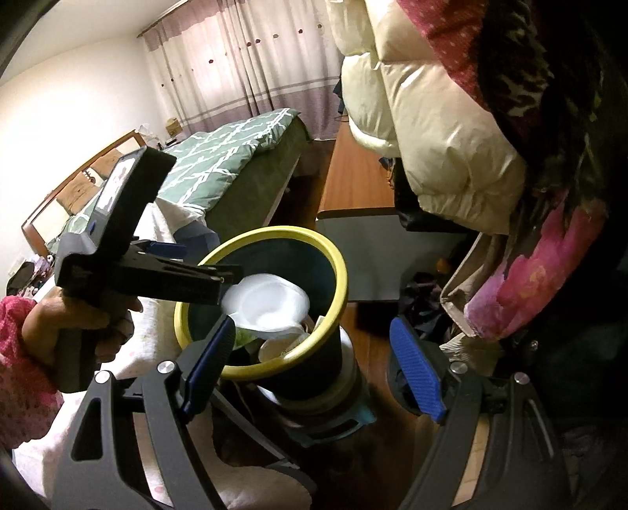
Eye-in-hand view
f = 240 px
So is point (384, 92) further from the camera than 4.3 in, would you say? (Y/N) Y
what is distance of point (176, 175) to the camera The depth is 1227 mm.
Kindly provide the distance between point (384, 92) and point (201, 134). Roughly 2409 mm in a straight line.
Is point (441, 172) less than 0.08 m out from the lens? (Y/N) N
